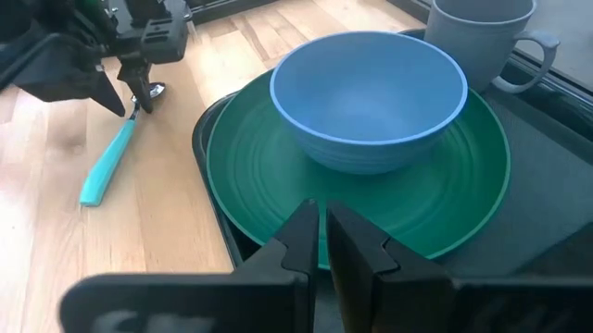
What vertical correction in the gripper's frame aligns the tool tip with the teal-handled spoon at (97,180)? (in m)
down: 0.061 m
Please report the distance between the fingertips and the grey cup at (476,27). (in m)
0.248 m
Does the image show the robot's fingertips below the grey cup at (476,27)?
yes
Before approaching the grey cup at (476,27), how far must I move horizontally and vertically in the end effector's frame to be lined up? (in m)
right: 0.144 m; up: 0.077 m
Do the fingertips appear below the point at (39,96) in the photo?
yes
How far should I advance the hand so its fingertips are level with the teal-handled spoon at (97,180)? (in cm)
17.5 cm
